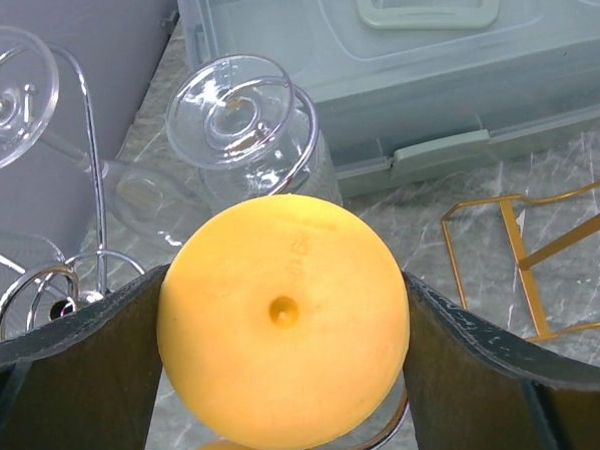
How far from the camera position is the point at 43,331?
9.0cm

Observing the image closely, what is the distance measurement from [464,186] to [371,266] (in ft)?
1.427

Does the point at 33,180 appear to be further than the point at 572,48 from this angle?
Yes

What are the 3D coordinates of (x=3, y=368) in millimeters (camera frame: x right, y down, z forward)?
(-45, 22, 65)

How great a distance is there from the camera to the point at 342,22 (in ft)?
1.124

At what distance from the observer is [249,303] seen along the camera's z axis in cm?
12.4

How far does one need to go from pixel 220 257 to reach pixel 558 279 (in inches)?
18.69

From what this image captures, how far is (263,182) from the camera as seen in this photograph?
18.8cm

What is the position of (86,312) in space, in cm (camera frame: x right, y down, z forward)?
(-5.0, 2.0, 10.2)

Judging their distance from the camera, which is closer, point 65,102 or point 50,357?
point 50,357

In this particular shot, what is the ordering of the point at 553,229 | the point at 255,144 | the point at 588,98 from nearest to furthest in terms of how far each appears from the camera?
the point at 255,144 < the point at 588,98 < the point at 553,229

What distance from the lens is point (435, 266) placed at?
1.616 ft

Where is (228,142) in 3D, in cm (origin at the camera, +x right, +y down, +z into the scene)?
(-2.9, -3.4, 18.0)

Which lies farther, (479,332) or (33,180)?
(33,180)

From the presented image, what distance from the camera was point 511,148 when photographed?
0.466 meters

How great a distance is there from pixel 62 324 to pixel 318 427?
69 mm

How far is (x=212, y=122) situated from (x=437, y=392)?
134mm

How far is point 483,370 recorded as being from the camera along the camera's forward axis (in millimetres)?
73

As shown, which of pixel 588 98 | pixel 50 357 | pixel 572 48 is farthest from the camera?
pixel 588 98

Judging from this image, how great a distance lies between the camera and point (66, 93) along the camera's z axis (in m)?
0.479

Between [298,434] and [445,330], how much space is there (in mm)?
52

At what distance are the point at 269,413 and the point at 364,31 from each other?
308mm

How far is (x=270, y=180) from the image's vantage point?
186mm
